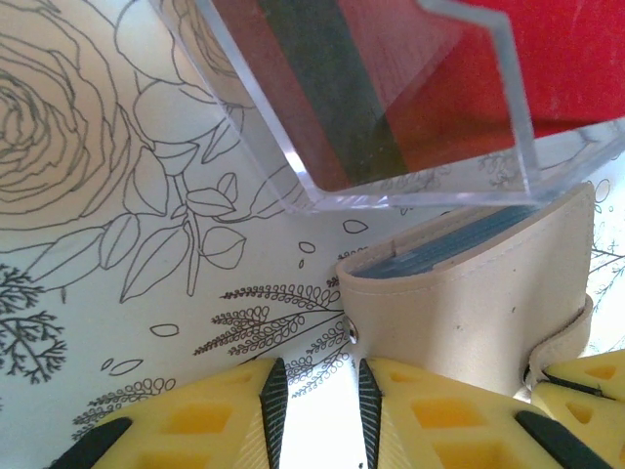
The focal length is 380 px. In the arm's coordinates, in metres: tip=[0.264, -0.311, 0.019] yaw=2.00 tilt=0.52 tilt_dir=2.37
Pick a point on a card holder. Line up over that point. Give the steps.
Card holder: pixel (479, 288)
Where the gripper would land: (314, 364)
Error right in the image ≈ 0.027 m
Error up in the image ≈ 0.024 m
Image right, in the arm's axes = (cos(yaw), sin(yaw)) = (cos(2.00), sin(2.00)) = (-0.416, 0.909)
Image up, in the arm's axes = (-sin(yaw), cos(yaw)) = (-0.909, -0.416)
Move = error right × image right + error up × image up = 0.027 × (-0.416, 0.909) + 0.024 × (-0.909, -0.416) = (-0.033, 0.015) m
Goal = tip + move = (0.264, -0.311) + (-0.033, 0.015) = (0.231, -0.296) m
Distance to move = √((-0.033)² + 0.015²) = 0.036 m
Lined up to begin with (within 0.02 m)? 0.036 ≥ 0.02, so no
